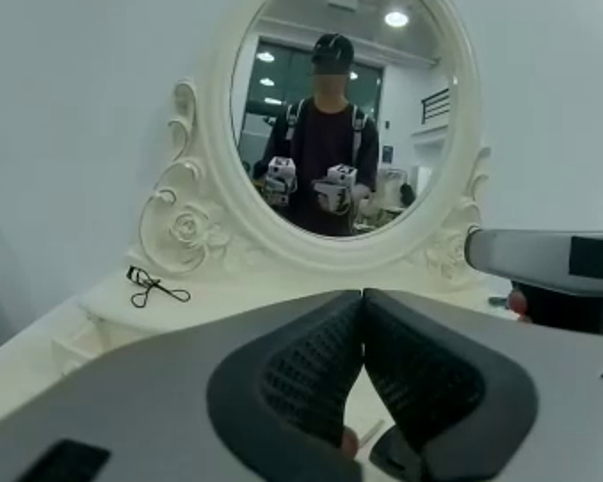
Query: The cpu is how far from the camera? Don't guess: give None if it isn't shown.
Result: None
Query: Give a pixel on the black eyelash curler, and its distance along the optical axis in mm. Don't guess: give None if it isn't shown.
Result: x=153, y=283, 414 mm
